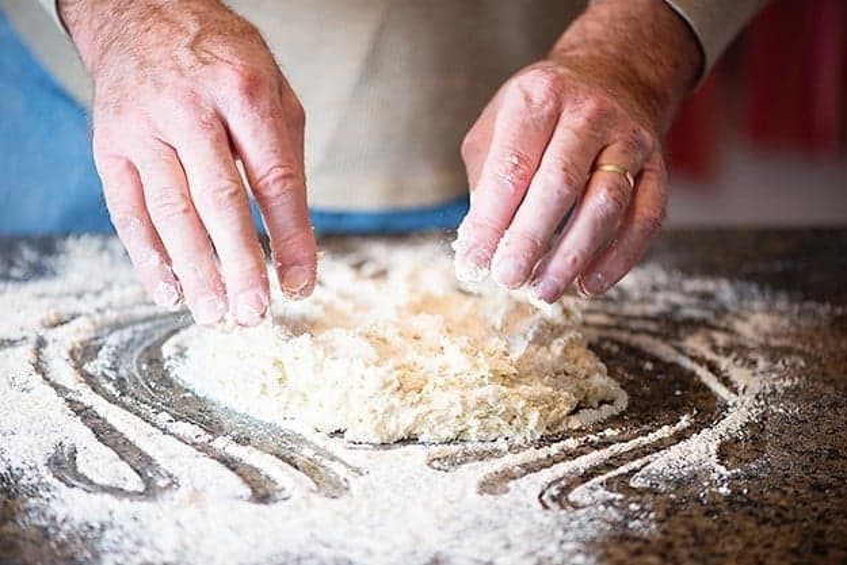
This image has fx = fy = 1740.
1. Estimate the distance between the camera and the dough at pixel [404, 354]. A rough figure will do. Don't use digits.
eight hundred fifty-five millimetres
2. Roughly how long would you say the dough at pixel [404, 354] is? A rough figure will do. Don't use digits.
two hundred fifteen millimetres
